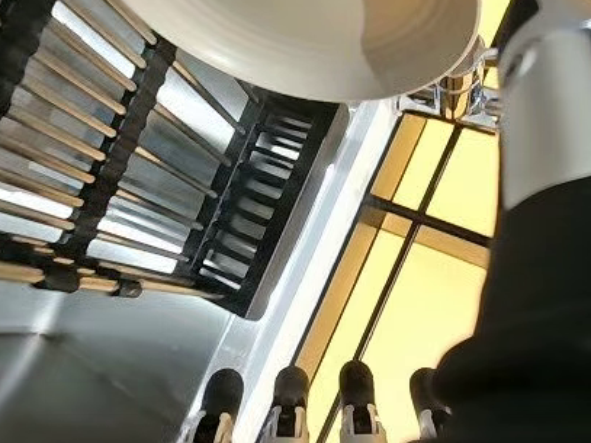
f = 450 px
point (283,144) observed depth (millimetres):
403
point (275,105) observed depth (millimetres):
410
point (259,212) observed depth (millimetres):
397
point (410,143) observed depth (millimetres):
525
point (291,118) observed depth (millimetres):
405
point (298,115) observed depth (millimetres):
403
